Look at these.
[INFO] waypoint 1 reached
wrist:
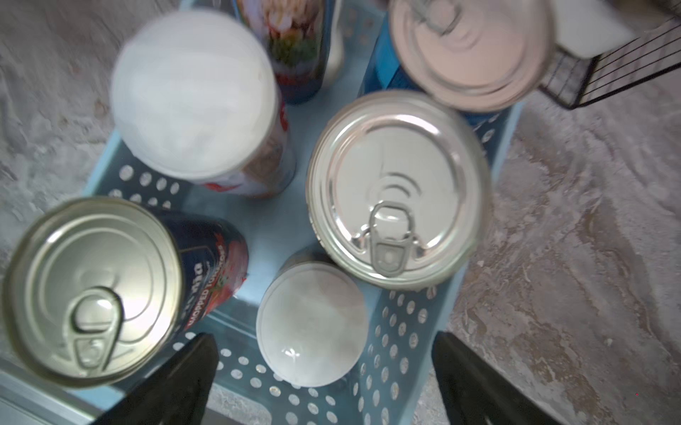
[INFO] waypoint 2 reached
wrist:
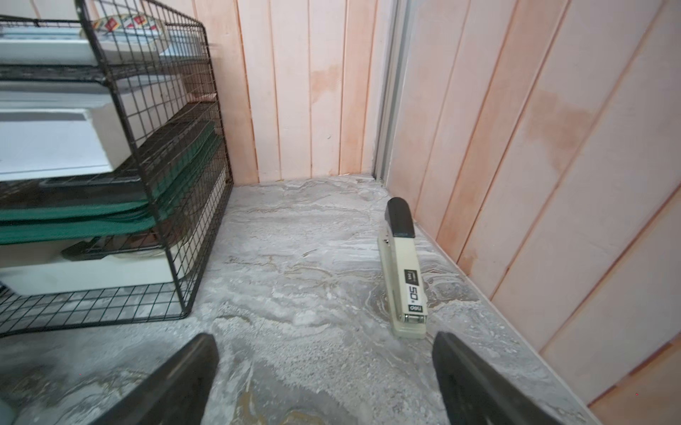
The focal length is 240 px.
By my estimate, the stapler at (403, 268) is 25 cm from the camera.
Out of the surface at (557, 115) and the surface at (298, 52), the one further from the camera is the surface at (298, 52).
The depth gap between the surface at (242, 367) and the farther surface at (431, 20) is 17 cm.
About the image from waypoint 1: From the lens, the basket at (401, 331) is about 16 cm away.
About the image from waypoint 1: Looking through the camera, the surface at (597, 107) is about 24 cm away.
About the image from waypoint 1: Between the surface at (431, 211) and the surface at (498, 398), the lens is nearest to the surface at (498, 398).
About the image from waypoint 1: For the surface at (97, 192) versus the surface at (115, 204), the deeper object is the surface at (97, 192).
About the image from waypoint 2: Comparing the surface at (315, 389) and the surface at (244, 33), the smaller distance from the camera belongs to the surface at (315, 389).
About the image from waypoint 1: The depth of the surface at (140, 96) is 10 cm.
